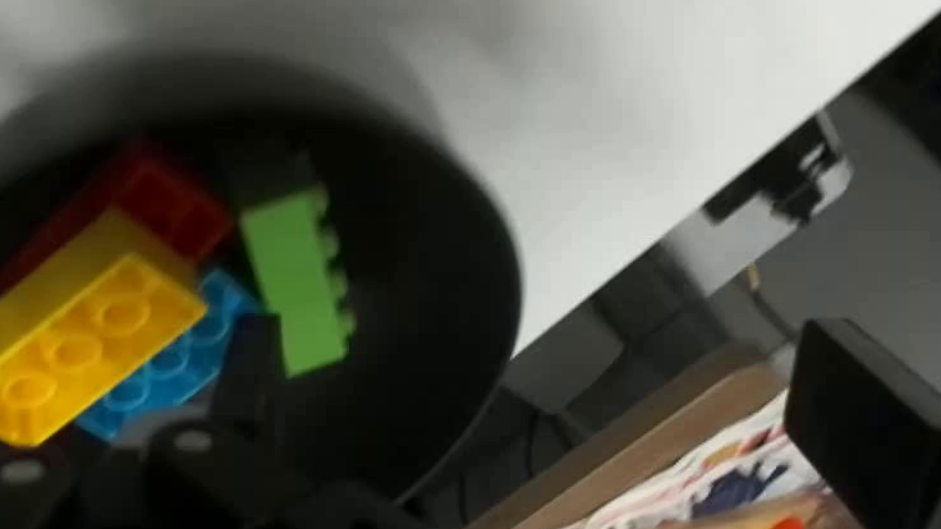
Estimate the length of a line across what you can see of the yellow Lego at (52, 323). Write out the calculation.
True span ≈ 3.4 cm
Opposite edges: (19, 282), (107, 391)
Span in the image = √((107 - 19)² + (391 - 282)²) = 140 px
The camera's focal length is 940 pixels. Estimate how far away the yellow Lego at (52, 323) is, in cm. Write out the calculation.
Depth = focal length × true span / span in the image = 940 × 3.4 / 140 = 22.8 cm
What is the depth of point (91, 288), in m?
0.216
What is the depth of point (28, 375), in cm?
22.8
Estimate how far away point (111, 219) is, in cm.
22.4
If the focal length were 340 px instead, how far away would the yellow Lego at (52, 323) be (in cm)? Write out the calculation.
Depth = focal length × true span / span in the image = 340 × 3.4 / 140 = 8.3 cm
